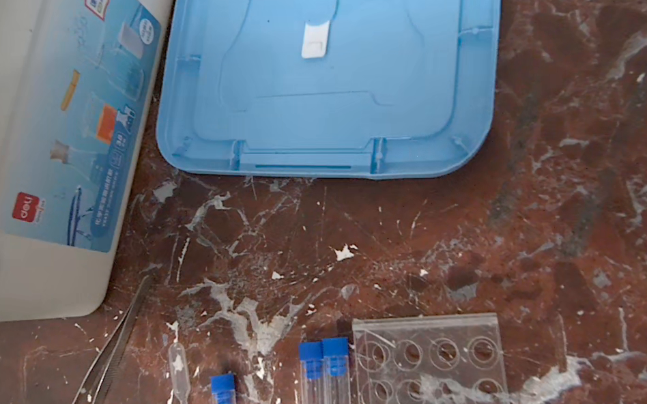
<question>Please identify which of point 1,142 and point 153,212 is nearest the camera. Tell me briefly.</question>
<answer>Point 1,142.</answer>
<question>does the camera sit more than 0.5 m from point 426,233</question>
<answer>no</answer>
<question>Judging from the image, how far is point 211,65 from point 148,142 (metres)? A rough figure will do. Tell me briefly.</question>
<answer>Best guess: 0.08 m.</answer>
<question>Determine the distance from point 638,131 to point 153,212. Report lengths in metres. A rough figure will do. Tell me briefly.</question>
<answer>My estimate is 0.33 m.</answer>
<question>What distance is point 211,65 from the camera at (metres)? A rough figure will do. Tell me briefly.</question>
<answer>The depth is 0.37 m.</answer>
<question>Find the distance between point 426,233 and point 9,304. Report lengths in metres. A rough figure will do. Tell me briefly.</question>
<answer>Looks like 0.26 m.</answer>
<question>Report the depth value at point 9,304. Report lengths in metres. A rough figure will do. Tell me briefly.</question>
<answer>About 0.28 m.</answer>
